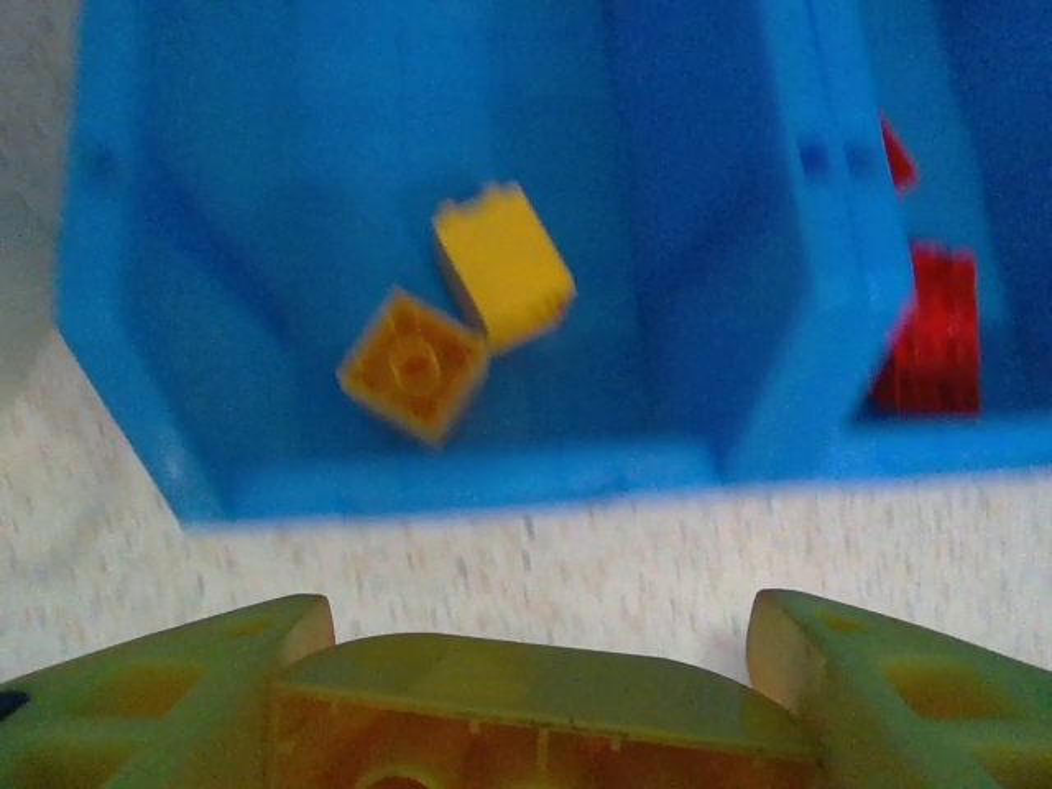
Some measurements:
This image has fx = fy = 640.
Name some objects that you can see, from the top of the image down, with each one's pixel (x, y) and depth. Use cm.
red toy brick: [903, 168]; 23.4 cm
blue plastic bin: [732, 193]; 15.2 cm
red toy brick: [932, 367]; 22.4 cm

